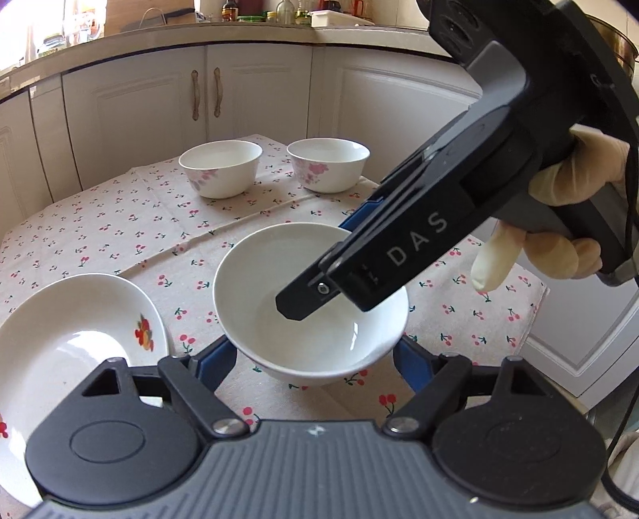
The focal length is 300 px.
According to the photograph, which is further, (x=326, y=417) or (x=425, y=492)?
(x=326, y=417)

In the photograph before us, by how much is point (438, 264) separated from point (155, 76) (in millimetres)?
736

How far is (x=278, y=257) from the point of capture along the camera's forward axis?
0.180 m

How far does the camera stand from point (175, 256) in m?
0.273

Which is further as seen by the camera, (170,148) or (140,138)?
(170,148)

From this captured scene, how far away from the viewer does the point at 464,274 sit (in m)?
0.276

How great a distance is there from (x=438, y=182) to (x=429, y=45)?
678mm

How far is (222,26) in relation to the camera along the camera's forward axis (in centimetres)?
52.3

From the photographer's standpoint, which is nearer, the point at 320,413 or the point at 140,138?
the point at 320,413

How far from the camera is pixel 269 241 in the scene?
17.6 cm

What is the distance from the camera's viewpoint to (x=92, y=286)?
18.3 centimetres

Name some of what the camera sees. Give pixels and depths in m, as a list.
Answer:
- plain white bowl (319, 335): 0.171 m

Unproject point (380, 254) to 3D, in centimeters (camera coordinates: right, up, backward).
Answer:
(1.9, 0.4, -8.7)

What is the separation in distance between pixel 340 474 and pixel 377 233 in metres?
0.064

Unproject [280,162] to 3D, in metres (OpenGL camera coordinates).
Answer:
(-0.059, 0.172, -0.461)

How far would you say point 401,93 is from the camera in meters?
0.667

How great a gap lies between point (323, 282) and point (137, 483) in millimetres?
96

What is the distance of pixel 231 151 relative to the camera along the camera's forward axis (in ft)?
1.299
